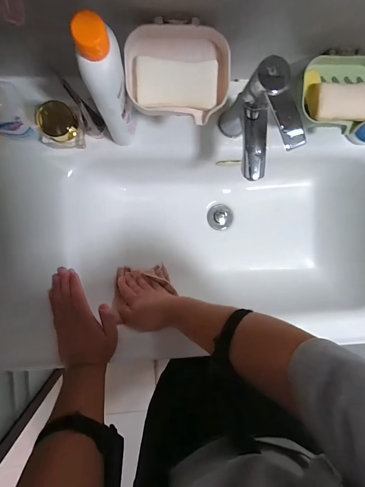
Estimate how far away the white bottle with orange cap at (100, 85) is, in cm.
34.3
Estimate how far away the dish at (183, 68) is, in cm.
34.9
